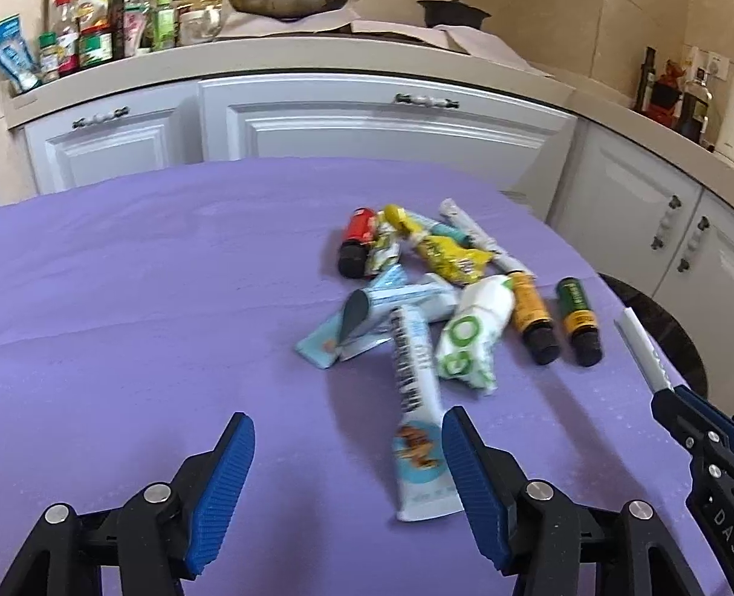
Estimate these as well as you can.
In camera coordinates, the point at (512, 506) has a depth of 0.068 m.
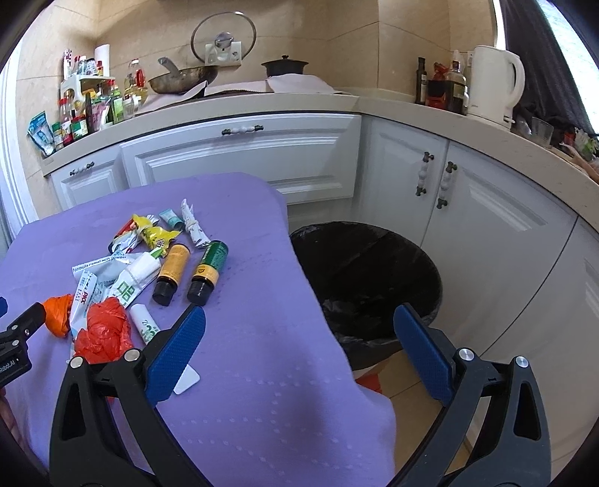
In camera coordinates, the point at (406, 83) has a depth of 0.722 m.
